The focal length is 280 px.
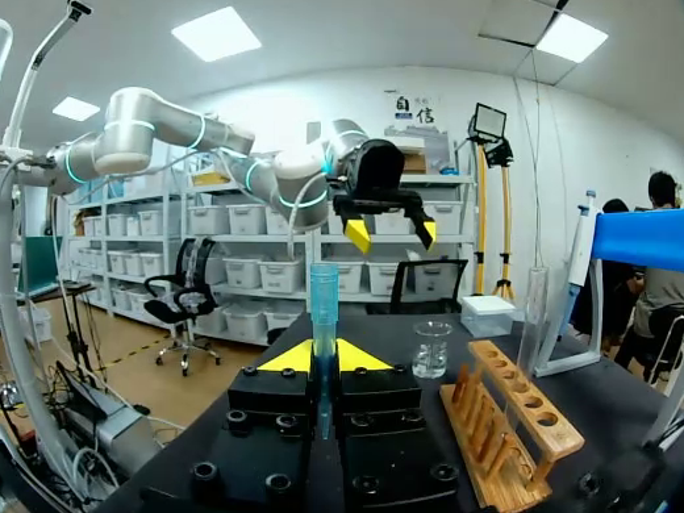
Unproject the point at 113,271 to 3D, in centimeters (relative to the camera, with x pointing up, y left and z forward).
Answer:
(-21.0, 255.8, 234.8)

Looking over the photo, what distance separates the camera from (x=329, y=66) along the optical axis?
2.276 m

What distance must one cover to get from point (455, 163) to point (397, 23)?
1.313 metres

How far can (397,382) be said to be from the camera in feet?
0.278

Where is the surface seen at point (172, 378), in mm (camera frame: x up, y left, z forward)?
(-854, 1138, 1512)

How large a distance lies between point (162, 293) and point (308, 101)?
2309 millimetres

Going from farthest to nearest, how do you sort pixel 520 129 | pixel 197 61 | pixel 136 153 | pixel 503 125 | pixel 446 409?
pixel 520 129 > pixel 197 61 > pixel 503 125 > pixel 136 153 > pixel 446 409

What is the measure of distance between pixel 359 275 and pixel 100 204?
3074 millimetres

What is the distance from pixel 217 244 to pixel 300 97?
165.8cm

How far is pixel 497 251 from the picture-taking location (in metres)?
2.210

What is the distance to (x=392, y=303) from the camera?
4.854 feet

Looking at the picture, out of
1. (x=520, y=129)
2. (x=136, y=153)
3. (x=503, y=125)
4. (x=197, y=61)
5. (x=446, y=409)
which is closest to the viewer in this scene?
(x=446, y=409)

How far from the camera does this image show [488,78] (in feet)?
6.867

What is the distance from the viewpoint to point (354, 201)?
386mm

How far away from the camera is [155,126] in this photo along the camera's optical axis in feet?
1.491

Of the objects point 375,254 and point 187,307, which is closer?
point 187,307

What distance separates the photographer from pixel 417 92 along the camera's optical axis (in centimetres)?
222.9

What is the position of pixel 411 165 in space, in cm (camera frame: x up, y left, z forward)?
(69.9, -54.0, 202.1)

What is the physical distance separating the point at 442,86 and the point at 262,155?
1.825m

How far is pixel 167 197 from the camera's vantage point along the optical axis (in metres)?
2.096

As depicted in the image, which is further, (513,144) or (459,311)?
(513,144)

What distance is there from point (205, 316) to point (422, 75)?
301.9 cm

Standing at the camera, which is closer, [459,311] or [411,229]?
[459,311]
